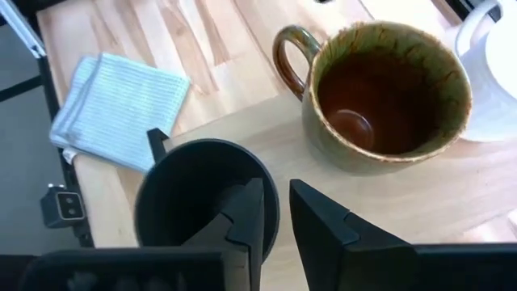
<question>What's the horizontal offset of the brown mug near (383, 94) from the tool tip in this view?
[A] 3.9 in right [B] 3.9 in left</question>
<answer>[A] 3.9 in right</answer>
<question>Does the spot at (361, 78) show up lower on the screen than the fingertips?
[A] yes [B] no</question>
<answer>[B] no</answer>
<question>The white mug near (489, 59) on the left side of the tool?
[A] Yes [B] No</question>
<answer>[B] No</answer>
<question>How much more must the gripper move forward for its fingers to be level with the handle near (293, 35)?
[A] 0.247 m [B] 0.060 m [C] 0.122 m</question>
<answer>[C] 0.122 m</answer>
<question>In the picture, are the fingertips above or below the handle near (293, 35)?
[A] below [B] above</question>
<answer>[A] below</answer>
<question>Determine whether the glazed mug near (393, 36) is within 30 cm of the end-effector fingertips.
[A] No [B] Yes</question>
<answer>[B] Yes</answer>
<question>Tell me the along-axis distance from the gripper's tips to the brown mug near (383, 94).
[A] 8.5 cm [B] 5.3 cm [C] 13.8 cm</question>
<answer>[C] 13.8 cm</answer>
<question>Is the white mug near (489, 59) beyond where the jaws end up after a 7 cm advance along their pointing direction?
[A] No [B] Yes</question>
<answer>[B] Yes</answer>
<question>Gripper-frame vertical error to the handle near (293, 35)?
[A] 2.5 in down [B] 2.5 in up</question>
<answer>[B] 2.5 in up</answer>
